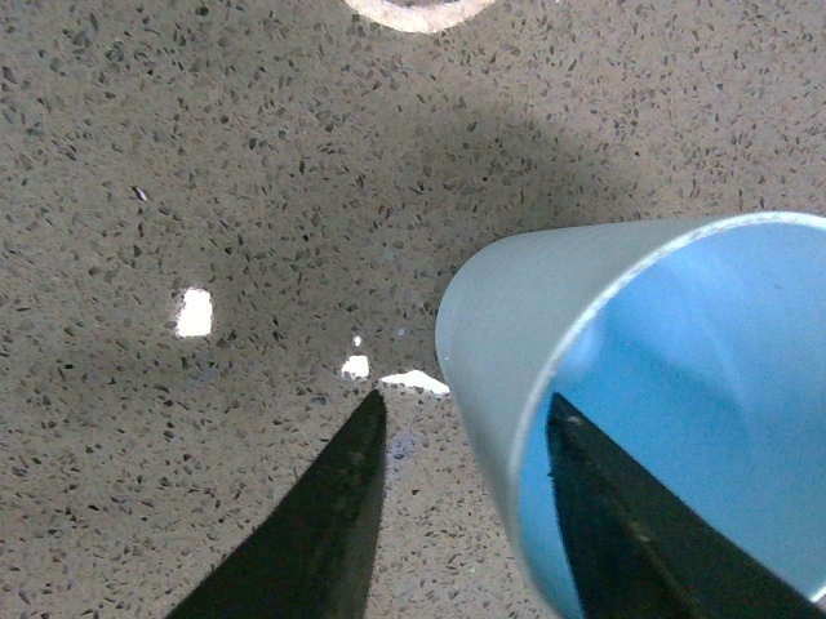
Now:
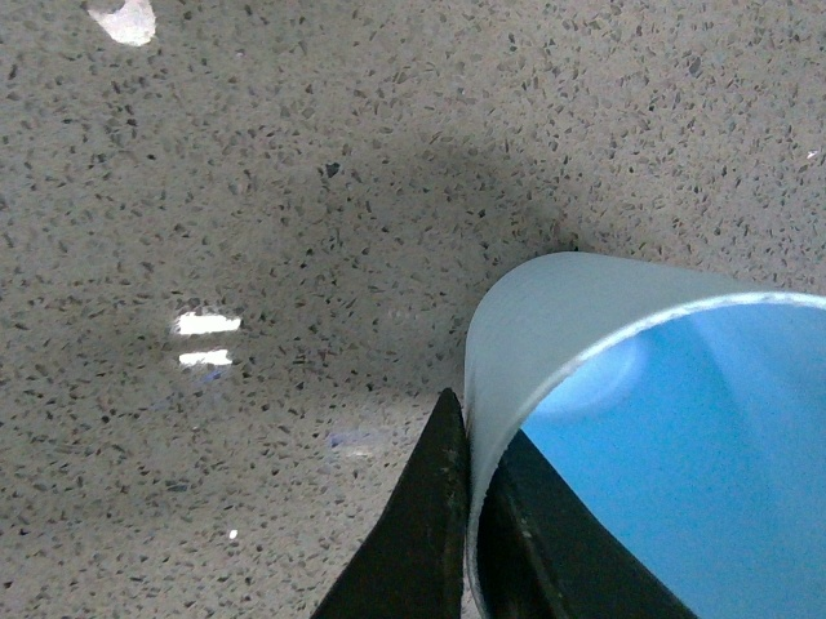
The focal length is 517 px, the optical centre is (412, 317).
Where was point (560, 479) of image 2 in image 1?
on the gripper
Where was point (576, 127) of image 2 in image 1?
out of view
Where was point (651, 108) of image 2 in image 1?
out of view
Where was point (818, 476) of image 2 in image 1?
out of view
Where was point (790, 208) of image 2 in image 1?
out of view
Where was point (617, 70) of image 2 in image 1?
out of view
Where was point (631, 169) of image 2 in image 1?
out of view
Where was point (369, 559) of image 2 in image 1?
on the gripper
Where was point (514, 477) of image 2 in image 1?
on the gripper
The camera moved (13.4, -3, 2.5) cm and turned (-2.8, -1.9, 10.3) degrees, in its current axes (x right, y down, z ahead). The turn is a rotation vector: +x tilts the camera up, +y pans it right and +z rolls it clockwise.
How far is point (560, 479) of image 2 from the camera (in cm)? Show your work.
In image 1: it moves with the camera, so can't triangulate
Depth ≈ 7.4 cm
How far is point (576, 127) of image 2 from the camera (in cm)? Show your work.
In image 1: out of view, so can't triangulate
Depth ≈ 15.4 cm
